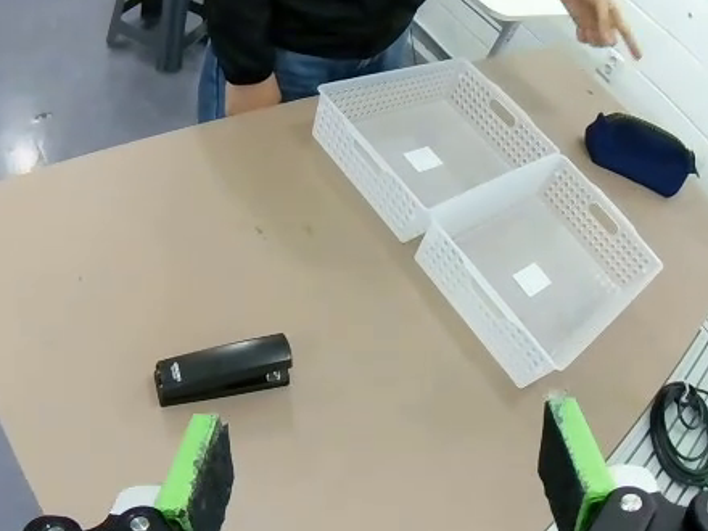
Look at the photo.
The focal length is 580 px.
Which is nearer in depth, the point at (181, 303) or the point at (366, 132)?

the point at (181, 303)

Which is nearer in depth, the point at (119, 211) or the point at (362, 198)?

the point at (119, 211)

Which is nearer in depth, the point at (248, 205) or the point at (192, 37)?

the point at (248, 205)

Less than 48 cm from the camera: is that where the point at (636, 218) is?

no

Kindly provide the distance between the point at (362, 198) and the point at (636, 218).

50.2 cm

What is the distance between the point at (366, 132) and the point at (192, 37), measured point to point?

154.9 cm

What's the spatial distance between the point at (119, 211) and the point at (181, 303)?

12.3 cm

